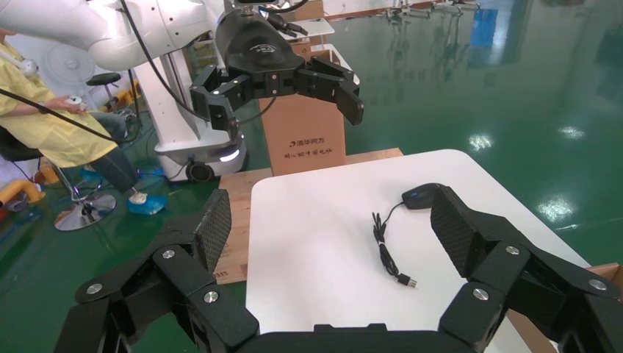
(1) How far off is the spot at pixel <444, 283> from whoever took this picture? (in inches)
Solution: 21.4 in
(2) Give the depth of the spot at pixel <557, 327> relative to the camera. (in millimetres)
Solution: 92 mm
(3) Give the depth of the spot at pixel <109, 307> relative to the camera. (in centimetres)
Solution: 8.0 cm
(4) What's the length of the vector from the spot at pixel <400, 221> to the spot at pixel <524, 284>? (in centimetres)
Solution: 60.0 cm
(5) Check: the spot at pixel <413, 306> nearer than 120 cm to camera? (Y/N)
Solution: Y
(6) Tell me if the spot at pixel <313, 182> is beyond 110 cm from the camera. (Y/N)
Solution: N
